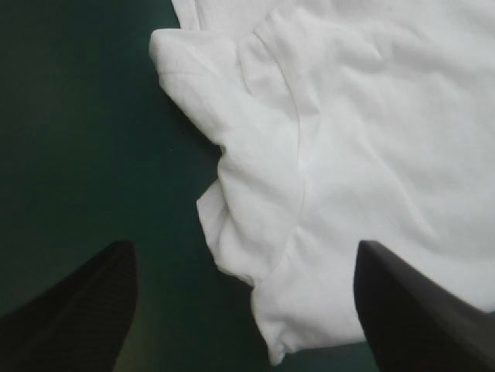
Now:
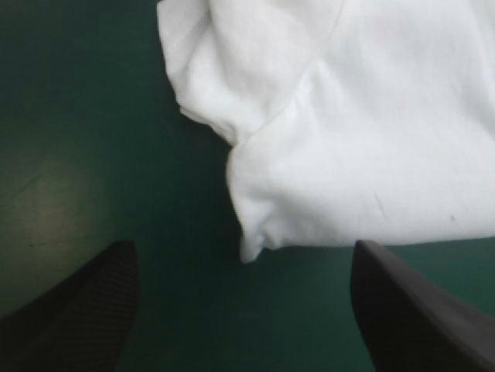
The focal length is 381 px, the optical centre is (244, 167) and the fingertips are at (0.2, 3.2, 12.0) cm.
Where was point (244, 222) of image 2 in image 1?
[267, 338]
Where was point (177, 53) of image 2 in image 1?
[211, 230]
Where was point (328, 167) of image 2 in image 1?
[315, 293]
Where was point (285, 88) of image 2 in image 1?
[278, 247]
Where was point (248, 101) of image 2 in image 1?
[258, 258]
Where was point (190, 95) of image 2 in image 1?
[222, 258]
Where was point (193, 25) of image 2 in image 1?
[219, 211]
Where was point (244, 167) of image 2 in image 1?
[261, 301]
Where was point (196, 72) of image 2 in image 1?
[224, 244]
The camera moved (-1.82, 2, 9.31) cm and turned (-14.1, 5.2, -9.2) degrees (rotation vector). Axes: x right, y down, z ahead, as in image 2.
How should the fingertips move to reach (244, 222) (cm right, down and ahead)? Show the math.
Match in image 1: (267, 338)
Lens distortion: small
Without the rotation = (267, 338) rotated by (14.1, -5.2, 9.2) degrees = (213, 234)
Parallax in x = 213 - 244 = -31 px
Pixels from centre = 213 - 244 = -31 px
Depth = (focal length · move right - pixels from centre · move ahead) / parallax = (381 · (-1.82) - (-31) · 9.31) / (-31) = (-693.42 - (-288.61)) / (-31) = -404.81 / (-31) = 13.1 cm
Right of the camera = (x - centre x) · depth / focal length = (244 - 244) · 13.1 / 381 = 0.0 cm
Down from the camera = (y - centre y) · depth / focal length = (222 - 167) · 13.1 / 381 = 1.9 cm
Offset = (right, down, depth) - fingertips = (0.0, 1.9, 13.1) - (0.2, 3.2, 12.0) = (-0.2, -1.3, 1.1) cm
Is that point where the fingertips would close? maybe
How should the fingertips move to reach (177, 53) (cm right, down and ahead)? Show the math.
Match in image 1: (211, 230)
Lens distortion: small
Without the rotation = (211, 230) rotated by (14.1, -5.2, 9.2) degrees = (174, 127)
Parallax in y = 127 - 53 = 74 px
Pixels from centre = 127 - 167 = -40 px
Depth = (focal length · move down - pixels from centre · move ahead) / parallax = (381 · 2 - (-40) · 9.31) / 74 = (762 - (-372.4)) / 74 = 1134.4 / 74 = 15.3 cm
Right of the camera = (x - centre x) · depth / focal length = (177 - 244) · 15.3 / 381 = -2.7 cm
Down from the camera = (y - centre y) · depth / focal length = (53 - 167) · 15.3 / 381 = -4.6 cm
Offset = (right, down, depth) - fingertips = (-2.7, -4.6, 15.3) - (0.2, 3.2, 12.0) = (-2.9, -7.8, 3.3) cm
Is that point where the fingertips would close? no
